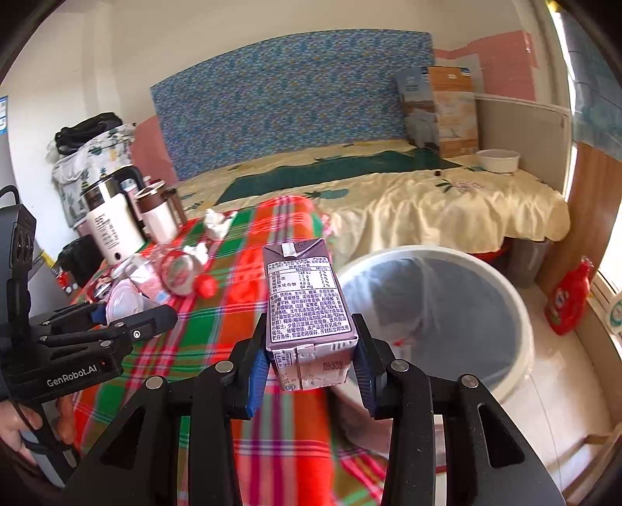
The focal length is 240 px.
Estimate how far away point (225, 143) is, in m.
1.405
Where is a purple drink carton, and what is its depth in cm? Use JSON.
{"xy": [305, 308], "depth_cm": 10.4}
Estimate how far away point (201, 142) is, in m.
1.394
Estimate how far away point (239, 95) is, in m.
1.219
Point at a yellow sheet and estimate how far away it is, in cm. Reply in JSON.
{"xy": [428, 202], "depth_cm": 60.6}
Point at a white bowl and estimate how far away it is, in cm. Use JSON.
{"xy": [498, 160], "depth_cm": 72.1}
